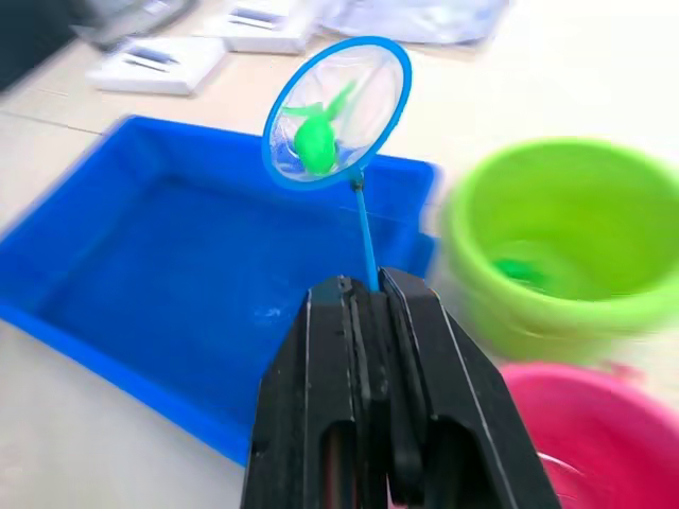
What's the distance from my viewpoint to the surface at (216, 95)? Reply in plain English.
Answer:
In camera coordinates, the surface at (216, 95) has a depth of 49.2 cm.
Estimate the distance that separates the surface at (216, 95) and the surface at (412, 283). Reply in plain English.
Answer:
The surface at (216, 95) and the surface at (412, 283) are 48.2 cm apart.
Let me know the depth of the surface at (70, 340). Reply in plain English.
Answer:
The estimated depth of the surface at (70, 340) from the camera is 23.5 cm.
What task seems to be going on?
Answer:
The gripper is using a small net to scoop and move a green toy.
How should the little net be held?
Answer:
Gently, by its thin handle
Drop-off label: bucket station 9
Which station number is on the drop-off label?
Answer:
Station 9
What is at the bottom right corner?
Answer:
It is a pink plastic container, partly out of view.
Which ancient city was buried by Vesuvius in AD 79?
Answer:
Pompeii
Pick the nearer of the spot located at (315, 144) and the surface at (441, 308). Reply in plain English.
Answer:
In this photo, of the spot located at (315, 144) and the surface at (441, 308), the one closer to the camera is the surface at (441, 308).
